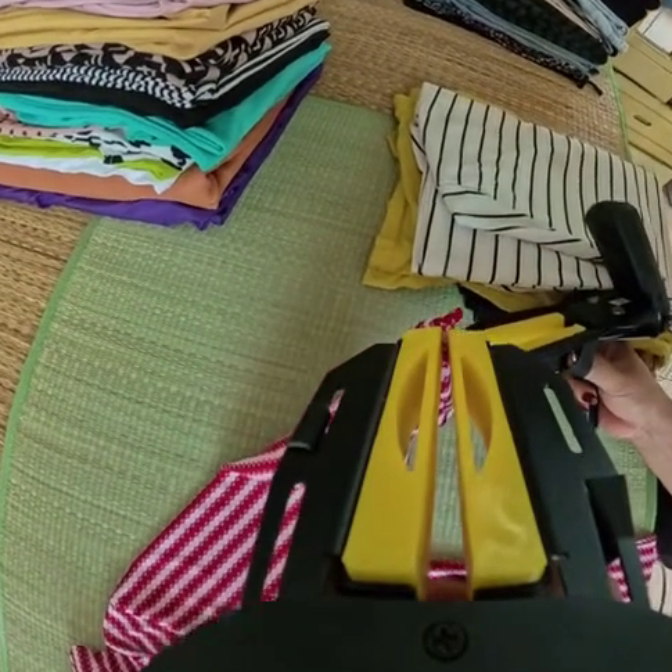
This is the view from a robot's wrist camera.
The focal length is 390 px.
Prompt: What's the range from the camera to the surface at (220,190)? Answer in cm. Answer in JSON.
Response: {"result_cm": 58.4}

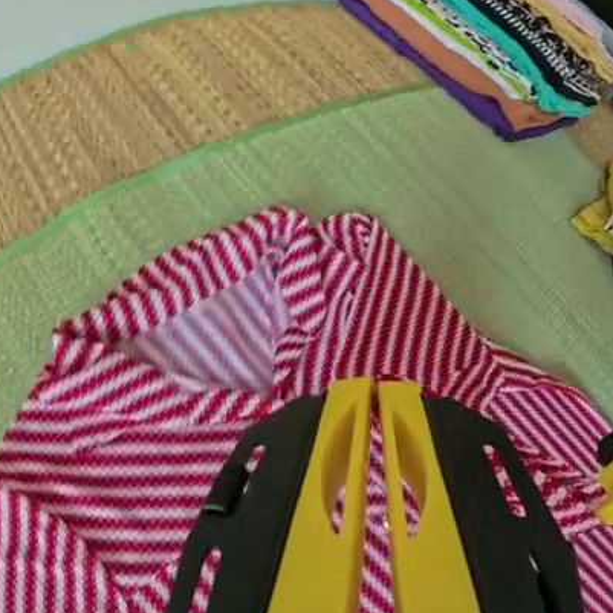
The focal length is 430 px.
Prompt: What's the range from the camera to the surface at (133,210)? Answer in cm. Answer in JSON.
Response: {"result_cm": 59.1}

